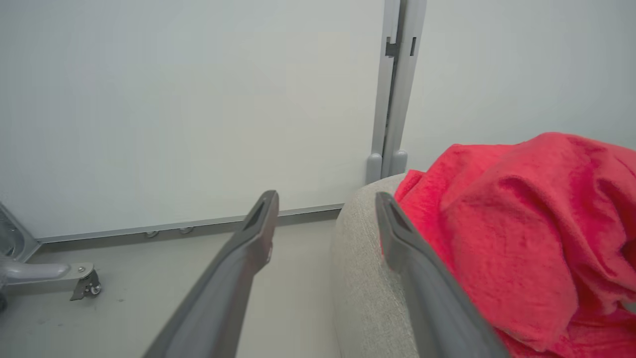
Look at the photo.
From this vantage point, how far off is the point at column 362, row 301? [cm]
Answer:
26.6 centimeters
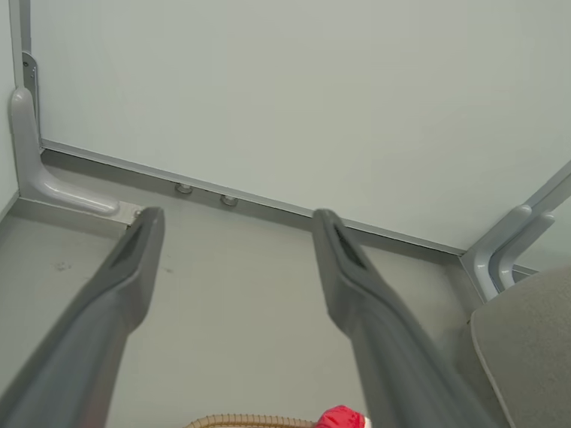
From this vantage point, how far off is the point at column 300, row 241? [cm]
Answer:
82.8 centimeters
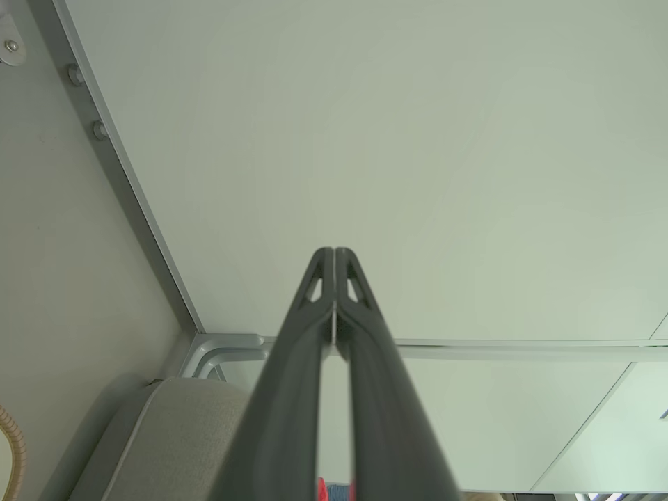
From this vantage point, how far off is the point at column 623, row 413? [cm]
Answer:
99.6 centimeters
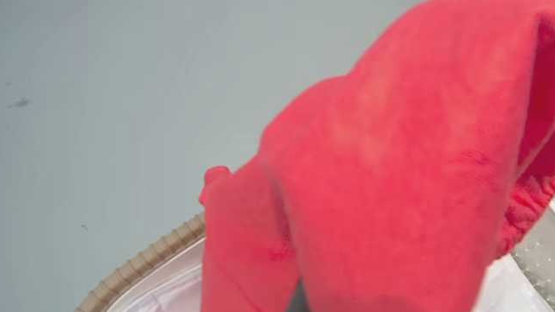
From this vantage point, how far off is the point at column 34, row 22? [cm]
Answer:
50.8 centimeters
